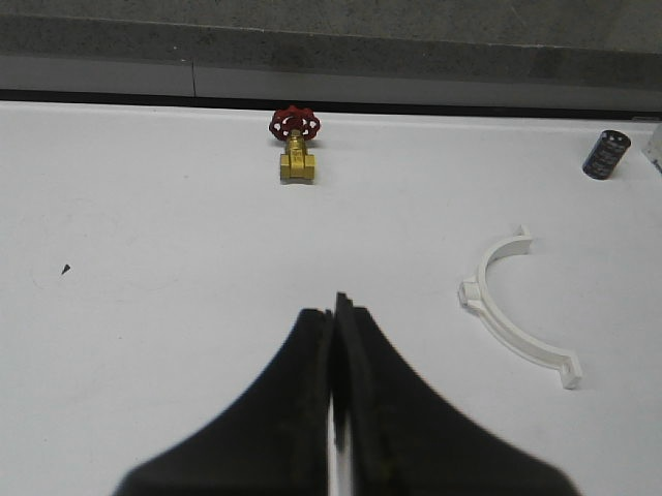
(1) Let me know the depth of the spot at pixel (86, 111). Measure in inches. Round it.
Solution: 22 in.
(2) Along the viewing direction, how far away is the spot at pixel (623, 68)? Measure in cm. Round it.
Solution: 58 cm.
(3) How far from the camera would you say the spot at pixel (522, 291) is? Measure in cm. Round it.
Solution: 43 cm.
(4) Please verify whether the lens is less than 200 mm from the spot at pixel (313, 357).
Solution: Yes.
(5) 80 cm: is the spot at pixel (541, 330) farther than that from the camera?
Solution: No.
